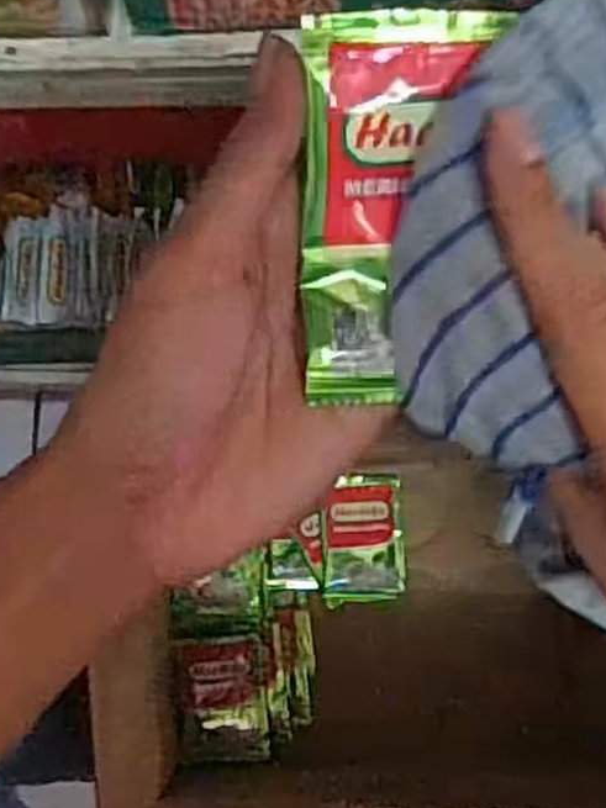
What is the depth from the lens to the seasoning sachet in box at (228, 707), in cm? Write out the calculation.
Edge pixels: (224, 636), (224, 764)
Real size across the line of sight ≈ 10.3 cm
Size in the image = 764 − 636 = 128 px
Focal length ≈ 950 px
Depth = focal length × real size / size in the image = 950 × 10.3 / 128 = 76.4 cm
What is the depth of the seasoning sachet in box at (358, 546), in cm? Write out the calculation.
Edge pixels: (363, 473), (364, 602)
Real size across the line of sight ≈ 10.6 cm
Size in the image = √((364 − 363)² + (602 − 473)²) = 129 px
Depth = focal length × real size / size in the image = 950 × 10.6 / 129 = 78.1 cm
